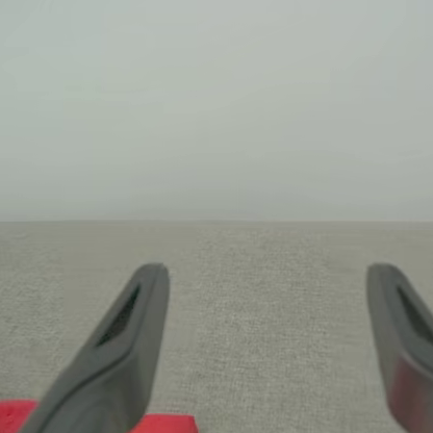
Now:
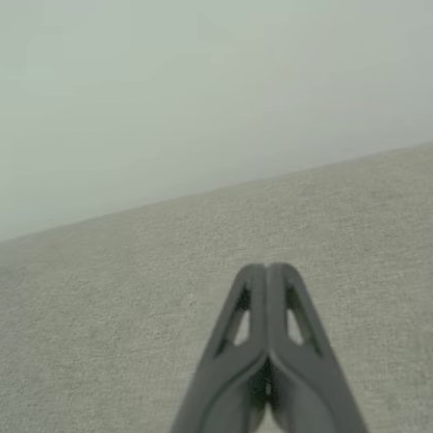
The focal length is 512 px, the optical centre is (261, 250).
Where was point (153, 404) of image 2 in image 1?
hidden
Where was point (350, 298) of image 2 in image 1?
[289, 362]
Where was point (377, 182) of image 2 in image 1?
[332, 253]
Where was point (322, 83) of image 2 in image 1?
[298, 143]
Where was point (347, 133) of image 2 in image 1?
[311, 193]
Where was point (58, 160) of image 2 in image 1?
[25, 154]
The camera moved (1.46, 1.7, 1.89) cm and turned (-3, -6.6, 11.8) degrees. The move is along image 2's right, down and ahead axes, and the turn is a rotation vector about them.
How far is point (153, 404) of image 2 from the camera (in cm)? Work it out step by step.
Same point in image 1: hidden, so can't triangulate
Depth by eye ~ 28.8 cm
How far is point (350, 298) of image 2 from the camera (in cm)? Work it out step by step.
Same point in image 1: (289, 362)
Lens distortion: small
With the camera's turn undone = (289, 362) rotated by (3, 6.6, -11.8) degrees = (368, 322)
Shift in y = 322 - 298 = 24 px
Pixels from centre = 322 - 250 = 72 px
Depth = (focal length * move down - pixels from centre * move ahead) / shift = (512 * 1.7 - 72 * 1.89) / 24 = (870.4 - 136.08) / 24 = 734.32 / 24 = 30.6 cm
